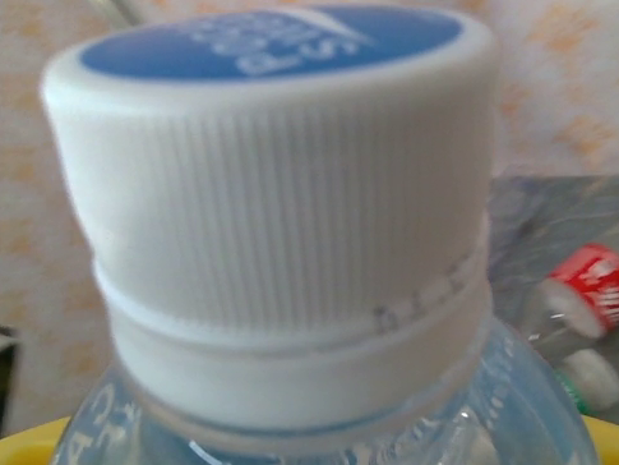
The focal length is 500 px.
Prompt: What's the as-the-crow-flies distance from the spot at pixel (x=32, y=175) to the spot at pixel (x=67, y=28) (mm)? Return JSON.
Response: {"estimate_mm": 209}

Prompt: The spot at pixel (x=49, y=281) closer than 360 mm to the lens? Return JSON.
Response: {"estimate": false}

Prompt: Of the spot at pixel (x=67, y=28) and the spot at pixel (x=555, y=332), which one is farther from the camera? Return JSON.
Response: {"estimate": "spot at pixel (x=67, y=28)"}

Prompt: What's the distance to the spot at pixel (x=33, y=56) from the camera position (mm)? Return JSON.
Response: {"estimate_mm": 674}

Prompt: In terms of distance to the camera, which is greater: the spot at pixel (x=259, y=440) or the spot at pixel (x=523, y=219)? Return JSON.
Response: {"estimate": "spot at pixel (x=523, y=219)"}

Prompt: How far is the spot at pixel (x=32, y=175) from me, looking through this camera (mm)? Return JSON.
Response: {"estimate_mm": 679}

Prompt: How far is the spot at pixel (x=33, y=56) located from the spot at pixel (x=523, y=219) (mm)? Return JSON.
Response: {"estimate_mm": 651}

